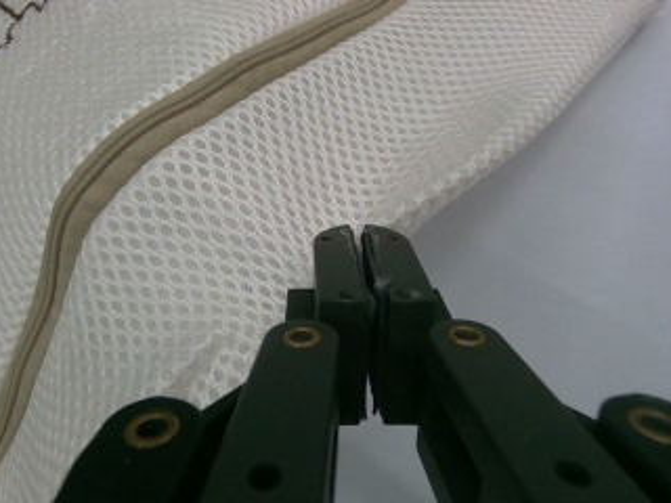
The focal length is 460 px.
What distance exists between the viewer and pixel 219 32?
144 millimetres

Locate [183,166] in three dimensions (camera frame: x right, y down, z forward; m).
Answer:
(-0.040, -0.022, 0.119)

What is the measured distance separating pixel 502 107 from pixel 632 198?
58mm

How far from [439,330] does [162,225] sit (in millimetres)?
76

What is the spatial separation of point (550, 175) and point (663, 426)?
12.6 centimetres

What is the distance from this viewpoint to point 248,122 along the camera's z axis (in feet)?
0.427

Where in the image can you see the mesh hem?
(433, 198)

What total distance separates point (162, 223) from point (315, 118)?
56 millimetres

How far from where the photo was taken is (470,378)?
2.48 inches

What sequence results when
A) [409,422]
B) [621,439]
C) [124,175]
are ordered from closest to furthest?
[621,439]
[409,422]
[124,175]

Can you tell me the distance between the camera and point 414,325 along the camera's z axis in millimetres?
78

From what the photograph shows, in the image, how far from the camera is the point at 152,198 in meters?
0.115

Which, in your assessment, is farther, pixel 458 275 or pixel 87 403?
pixel 458 275

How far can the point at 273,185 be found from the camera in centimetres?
12.7

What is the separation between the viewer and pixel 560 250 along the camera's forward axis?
0.501 ft

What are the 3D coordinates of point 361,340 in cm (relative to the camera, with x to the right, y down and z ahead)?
(0.4, 1.5, 7.8)

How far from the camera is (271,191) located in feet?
0.413

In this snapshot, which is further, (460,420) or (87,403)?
(87,403)
